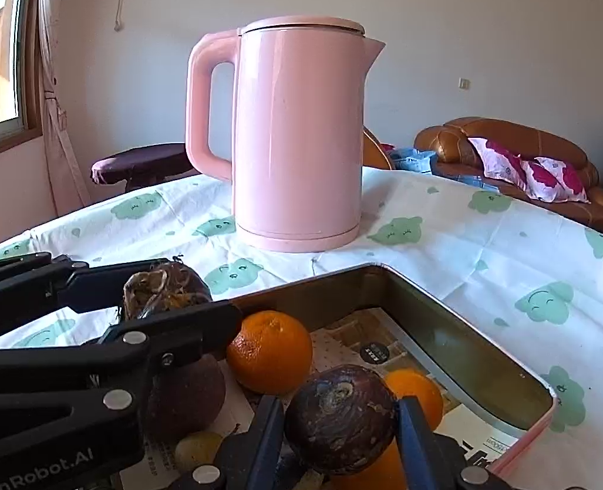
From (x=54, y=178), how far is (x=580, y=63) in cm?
454.9

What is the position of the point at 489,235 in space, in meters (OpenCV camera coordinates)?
(0.192, -0.016, 0.335)

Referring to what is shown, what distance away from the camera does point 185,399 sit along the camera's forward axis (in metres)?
0.139

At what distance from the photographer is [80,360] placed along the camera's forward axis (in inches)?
3.04

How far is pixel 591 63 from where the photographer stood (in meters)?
2.521

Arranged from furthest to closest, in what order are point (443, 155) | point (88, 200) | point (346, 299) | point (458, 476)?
point (443, 155) > point (88, 200) > point (346, 299) > point (458, 476)

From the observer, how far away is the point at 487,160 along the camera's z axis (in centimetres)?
212.7

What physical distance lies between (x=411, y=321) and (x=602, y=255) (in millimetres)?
238

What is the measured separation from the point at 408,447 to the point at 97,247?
15.28 inches

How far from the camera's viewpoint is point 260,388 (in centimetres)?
17.7

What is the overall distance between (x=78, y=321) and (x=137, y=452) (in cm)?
22.3

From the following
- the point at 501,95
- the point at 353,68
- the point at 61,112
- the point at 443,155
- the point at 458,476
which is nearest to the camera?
the point at 458,476

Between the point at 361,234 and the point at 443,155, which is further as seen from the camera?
the point at 443,155

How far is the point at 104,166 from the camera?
1.727m

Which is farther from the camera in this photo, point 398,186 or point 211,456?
point 398,186

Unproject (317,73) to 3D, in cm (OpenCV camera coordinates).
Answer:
(1.1, -15.6, 29.9)

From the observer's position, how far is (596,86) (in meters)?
2.634

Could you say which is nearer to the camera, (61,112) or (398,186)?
(398,186)

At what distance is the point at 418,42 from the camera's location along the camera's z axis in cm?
229.9

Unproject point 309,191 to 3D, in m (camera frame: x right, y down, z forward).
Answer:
(0.007, -0.051, 0.339)

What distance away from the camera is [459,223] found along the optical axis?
0.359 meters

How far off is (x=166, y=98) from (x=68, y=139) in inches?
26.89

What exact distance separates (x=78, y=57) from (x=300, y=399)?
266.9cm
